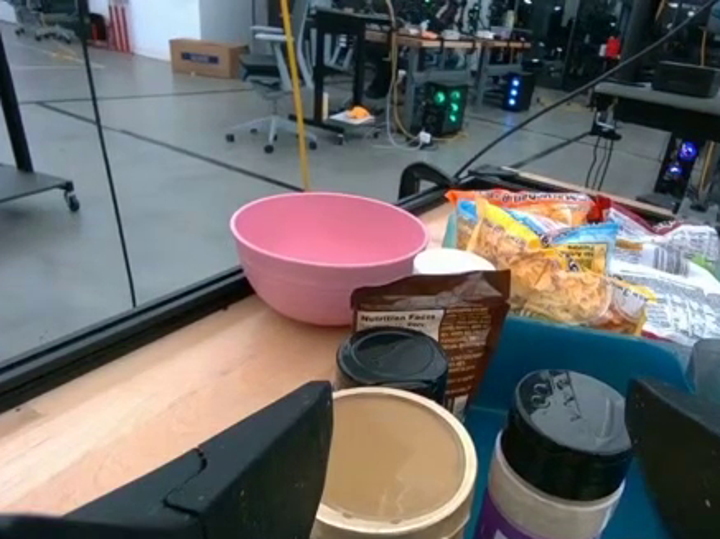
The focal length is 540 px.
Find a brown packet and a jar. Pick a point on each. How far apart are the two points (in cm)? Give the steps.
Brown packet: pixel (452, 305), depth ≈ 24.9 cm
Jar: pixel (562, 447), depth ≈ 16.6 cm
Gap across the image ≈ 5.3 cm
Depth gap = 24.9 − 16.6 = 8.3 cm
Distance = √(gap across the image² + depth gap²) = √(5.3² + 8.3²) = 9.8 cm
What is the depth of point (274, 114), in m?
4.414
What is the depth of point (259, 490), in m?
0.072
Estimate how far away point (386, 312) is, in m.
0.238
